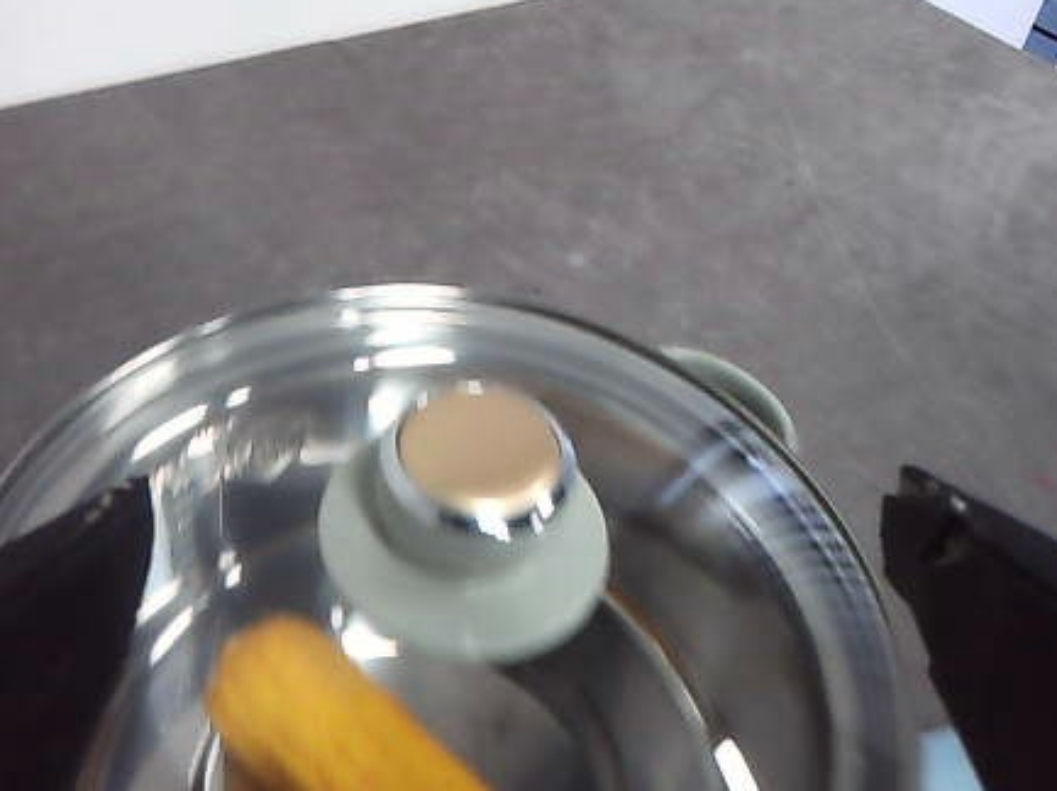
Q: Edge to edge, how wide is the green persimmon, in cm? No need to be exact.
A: Not in the image.
